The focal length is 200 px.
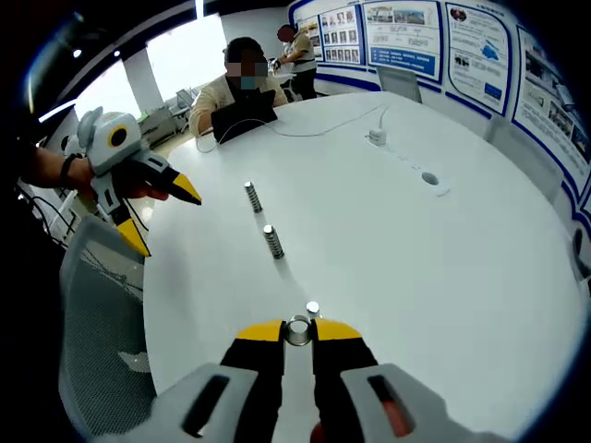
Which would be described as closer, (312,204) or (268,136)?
(312,204)

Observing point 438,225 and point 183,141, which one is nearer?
point 438,225

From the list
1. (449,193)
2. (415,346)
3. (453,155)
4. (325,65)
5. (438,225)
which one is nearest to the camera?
(415,346)

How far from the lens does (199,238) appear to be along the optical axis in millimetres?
307

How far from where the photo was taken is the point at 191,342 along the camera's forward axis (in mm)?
195

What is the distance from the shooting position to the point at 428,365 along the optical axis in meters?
0.145

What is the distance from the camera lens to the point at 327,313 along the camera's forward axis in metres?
0.209

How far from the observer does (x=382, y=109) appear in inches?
24.17

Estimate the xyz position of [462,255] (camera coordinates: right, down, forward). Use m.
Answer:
(0.251, 0.041, 0.220)

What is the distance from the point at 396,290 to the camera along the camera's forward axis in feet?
0.699

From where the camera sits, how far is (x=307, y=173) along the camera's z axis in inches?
14.95

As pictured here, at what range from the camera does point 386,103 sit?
0.666 m

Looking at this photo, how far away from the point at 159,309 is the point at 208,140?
600 mm

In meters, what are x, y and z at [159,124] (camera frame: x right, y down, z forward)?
(-3.068, -2.291, 2.968)

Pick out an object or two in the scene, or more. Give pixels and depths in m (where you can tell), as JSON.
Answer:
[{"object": "small spring", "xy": [297, 329]}, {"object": "person", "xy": [235, 88], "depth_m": 0.723}]

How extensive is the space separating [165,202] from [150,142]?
14.669 feet

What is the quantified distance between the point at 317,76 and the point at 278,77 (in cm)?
200.2

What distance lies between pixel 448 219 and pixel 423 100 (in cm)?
222.5
